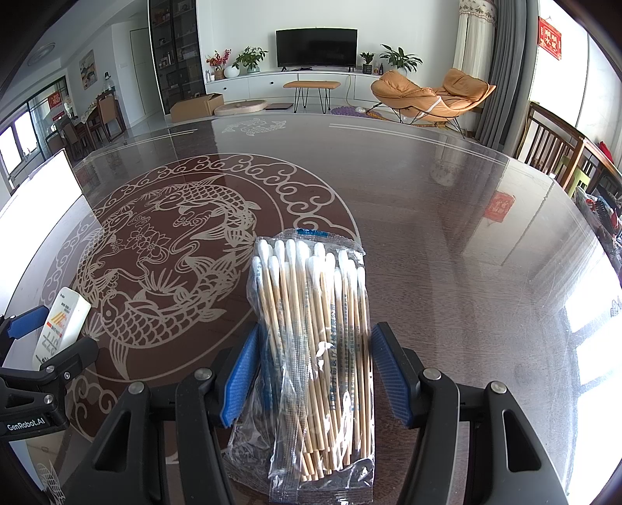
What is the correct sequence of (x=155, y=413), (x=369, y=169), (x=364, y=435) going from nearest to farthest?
1. (x=155, y=413)
2. (x=364, y=435)
3. (x=369, y=169)

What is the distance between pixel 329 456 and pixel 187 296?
13.6 cm

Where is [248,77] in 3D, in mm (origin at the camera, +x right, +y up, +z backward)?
(-748, 2114, -1999)

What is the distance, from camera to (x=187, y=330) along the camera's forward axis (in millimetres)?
137

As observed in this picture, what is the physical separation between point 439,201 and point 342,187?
109mm

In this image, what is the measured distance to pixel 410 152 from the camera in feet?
1.00

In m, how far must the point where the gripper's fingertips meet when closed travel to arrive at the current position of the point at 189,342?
0.08

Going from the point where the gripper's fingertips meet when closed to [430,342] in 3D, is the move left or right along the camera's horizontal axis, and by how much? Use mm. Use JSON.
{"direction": "right", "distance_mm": 72}

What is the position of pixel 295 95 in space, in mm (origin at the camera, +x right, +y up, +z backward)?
(-217, 1845, -2107)

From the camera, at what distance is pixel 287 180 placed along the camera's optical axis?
9.58 inches

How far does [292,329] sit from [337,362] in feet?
0.08

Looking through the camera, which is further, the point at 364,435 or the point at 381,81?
the point at 381,81

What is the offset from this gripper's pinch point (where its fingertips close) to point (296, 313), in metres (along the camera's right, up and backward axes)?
(-0.009, 0.016, 0.027)

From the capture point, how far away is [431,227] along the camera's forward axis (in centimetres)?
20.2

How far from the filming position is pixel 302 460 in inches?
2.99

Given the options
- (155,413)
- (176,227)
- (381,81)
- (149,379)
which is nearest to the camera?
(155,413)

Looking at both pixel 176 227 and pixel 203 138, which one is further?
pixel 203 138

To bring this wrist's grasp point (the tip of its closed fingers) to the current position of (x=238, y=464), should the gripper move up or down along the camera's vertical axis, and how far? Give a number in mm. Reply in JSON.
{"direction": "down", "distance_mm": 59}

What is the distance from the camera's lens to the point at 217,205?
217mm

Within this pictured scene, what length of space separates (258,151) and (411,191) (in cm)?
20.3

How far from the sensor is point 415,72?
1.75m

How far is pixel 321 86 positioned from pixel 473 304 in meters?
2.28

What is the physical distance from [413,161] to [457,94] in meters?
1.83

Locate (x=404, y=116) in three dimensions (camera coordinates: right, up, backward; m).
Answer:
(0.647, 1.096, -1.417)

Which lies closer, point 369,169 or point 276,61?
point 369,169

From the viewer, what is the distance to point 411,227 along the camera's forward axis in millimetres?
201

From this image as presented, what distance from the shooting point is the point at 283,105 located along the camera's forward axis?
82.57 inches
